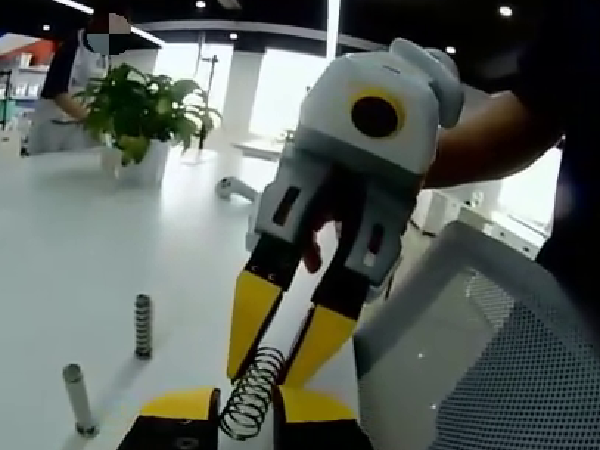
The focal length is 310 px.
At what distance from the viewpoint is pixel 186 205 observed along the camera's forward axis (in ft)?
2.161

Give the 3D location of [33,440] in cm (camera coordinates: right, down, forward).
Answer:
(-16.0, 13.4, 10.3)

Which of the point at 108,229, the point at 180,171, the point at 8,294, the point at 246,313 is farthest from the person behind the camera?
the point at 180,171

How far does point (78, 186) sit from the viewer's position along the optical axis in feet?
2.085

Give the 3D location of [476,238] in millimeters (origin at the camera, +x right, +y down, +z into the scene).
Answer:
(172, 10, 267)

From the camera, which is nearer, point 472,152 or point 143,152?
point 472,152

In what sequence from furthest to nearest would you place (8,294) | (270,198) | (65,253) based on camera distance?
(65,253) → (8,294) → (270,198)

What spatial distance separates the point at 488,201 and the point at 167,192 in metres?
4.471

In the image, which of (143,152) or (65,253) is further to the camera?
(143,152)

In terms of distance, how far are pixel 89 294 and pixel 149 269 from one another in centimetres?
9.6

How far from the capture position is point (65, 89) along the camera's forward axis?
1.025m

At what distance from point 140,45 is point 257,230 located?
6233mm

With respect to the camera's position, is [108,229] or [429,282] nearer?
[429,282]

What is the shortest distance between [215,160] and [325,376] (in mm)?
1408

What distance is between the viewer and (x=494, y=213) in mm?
3734

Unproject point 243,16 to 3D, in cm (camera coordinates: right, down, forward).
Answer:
(-79.0, -345.6, 428.0)

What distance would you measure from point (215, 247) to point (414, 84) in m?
0.405

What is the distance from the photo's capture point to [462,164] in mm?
290

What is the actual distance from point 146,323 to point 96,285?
13.3 centimetres

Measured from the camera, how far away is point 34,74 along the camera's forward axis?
9.205ft

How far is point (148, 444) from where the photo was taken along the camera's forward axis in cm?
5.9

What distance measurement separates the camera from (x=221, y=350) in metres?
0.256

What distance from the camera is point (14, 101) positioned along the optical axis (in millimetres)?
2427
